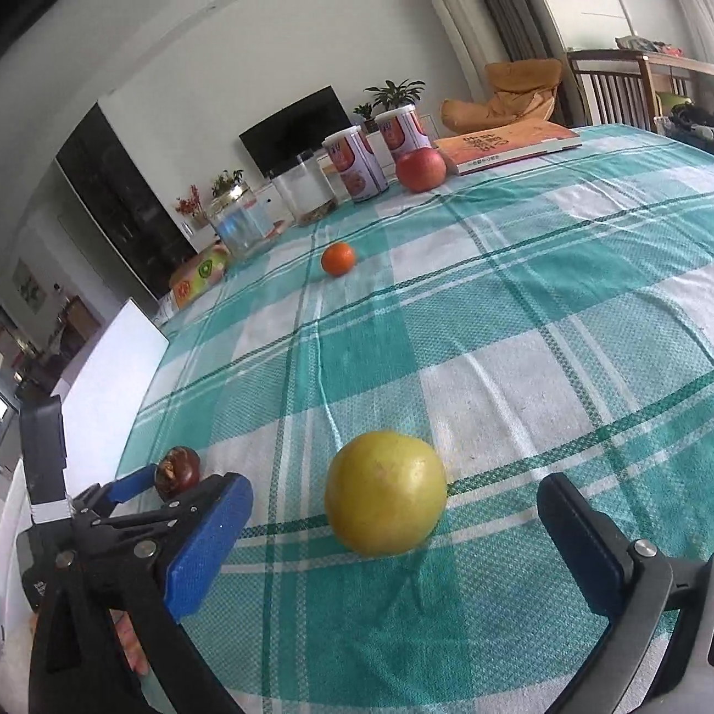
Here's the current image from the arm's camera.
Work out how far the small orange tangerine at pixel [338, 259] is from the camera's viewpoint. Answer in inches. Round it. Don't use digits. Answer: twelve inches
Measured side to side, is the yellow fruit at pixel [386, 492] larger than 1 inch? Return a boolean. Answer: true
How do the red apple at pixel [422, 170] and the yellow fruit at pixel [386, 492] compare, which is closer to the camera? Answer: the yellow fruit
